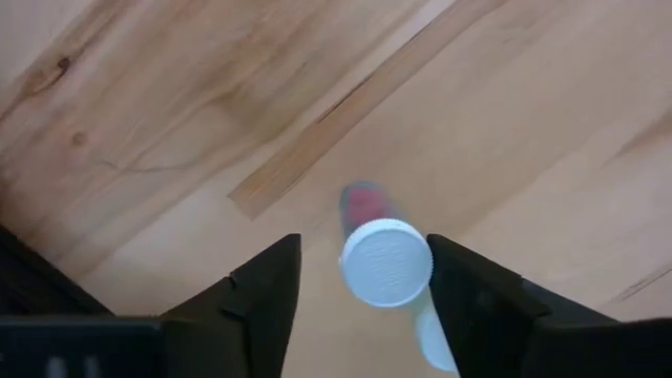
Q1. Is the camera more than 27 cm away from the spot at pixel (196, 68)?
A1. nope

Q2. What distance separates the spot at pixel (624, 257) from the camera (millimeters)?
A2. approximately 186 mm

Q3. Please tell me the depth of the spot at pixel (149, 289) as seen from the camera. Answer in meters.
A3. approximately 0.171 m

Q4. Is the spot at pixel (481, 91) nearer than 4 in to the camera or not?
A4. nope

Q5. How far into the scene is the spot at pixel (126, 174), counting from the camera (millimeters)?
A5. approximately 154 mm

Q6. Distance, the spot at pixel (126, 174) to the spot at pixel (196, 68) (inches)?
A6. approximately 2.3 in

